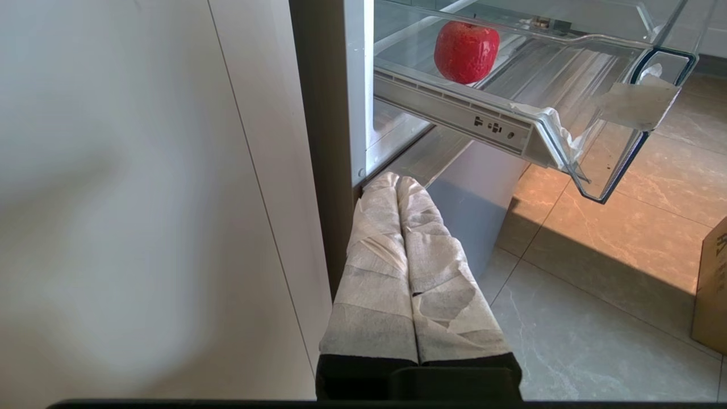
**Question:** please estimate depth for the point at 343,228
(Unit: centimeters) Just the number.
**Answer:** 45.8

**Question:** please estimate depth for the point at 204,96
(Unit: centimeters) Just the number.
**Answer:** 23.2

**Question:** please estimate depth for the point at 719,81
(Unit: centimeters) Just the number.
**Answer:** 205.9

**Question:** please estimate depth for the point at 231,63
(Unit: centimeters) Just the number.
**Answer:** 23.7

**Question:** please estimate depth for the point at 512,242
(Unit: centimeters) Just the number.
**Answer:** 135.4

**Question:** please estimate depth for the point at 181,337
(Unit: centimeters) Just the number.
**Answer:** 32.2

